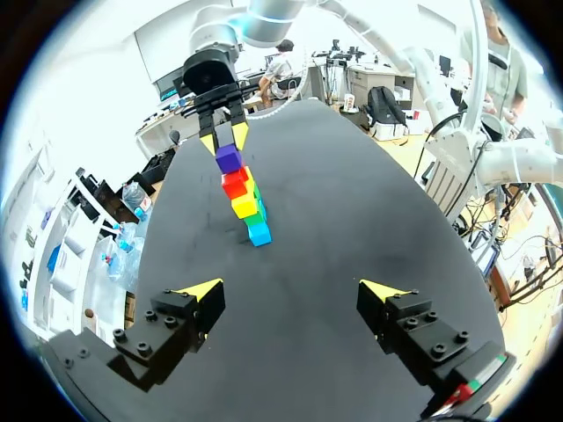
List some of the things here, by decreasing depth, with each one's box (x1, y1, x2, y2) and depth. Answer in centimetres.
office chair: [275, 76, 302, 100]; 173.4 cm
black backpack: [366, 86, 406, 127]; 152.2 cm
clear plastic bag: [122, 181, 151, 212]; 148.2 cm
blue cube: [248, 222, 272, 247]; 29.9 cm
green cube: [244, 206, 266, 227]; 29.5 cm
yellow cube: [231, 178, 259, 219]; 26.7 cm
red cube: [222, 167, 248, 200]; 25.4 cm

